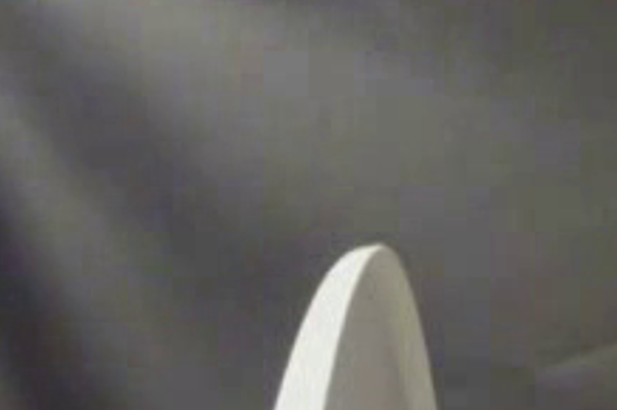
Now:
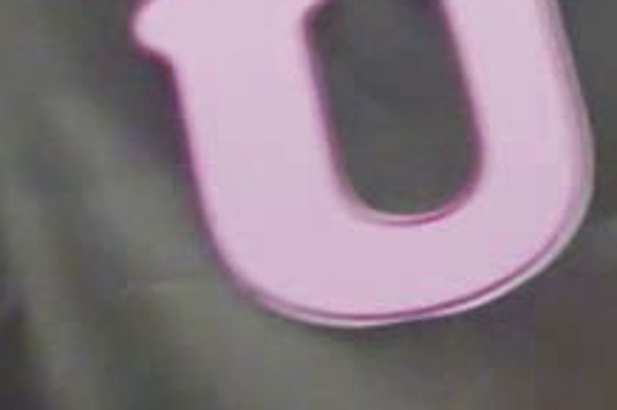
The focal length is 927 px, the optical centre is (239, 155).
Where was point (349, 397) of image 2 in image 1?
[271, 49]
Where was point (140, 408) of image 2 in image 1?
[67, 115]
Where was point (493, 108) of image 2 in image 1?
out of view
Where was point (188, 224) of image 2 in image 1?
out of view
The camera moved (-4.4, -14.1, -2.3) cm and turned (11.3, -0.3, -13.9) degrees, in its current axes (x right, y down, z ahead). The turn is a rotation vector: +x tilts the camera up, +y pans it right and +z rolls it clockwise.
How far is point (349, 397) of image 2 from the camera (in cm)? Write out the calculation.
Same point in image 1: (271, 49)
Lens distortion: too large to triangulate
Estimated depth ≈ 58.9 cm
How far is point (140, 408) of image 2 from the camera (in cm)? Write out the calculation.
Same point in image 1: (67, 115)
Lens distortion: too large to triangulate
Estimated depth ≈ 62.2 cm
